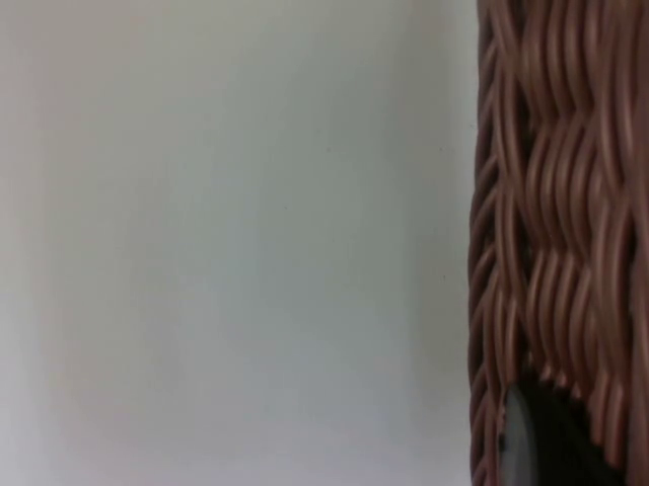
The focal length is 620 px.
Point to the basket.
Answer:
(548, 203)

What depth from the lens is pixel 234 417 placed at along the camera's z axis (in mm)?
286

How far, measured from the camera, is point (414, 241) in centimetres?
33.0

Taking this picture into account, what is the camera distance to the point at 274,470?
29.4 cm

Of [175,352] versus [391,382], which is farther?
[391,382]

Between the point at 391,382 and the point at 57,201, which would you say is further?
the point at 391,382

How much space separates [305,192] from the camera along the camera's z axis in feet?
0.99

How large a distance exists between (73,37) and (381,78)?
0.481ft

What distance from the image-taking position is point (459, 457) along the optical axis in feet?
1.12

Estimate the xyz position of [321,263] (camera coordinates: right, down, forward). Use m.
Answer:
(-0.003, 0.005, 0.306)

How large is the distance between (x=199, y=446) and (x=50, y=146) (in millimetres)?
143

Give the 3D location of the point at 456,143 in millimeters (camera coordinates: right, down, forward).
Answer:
(70, -61, 341)

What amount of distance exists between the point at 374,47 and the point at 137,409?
0.686 feet

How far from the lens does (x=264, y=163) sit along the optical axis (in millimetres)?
293

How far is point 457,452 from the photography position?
0.34 m

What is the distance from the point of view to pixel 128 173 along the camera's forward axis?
0.27 m

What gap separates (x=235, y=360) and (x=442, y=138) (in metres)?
0.16
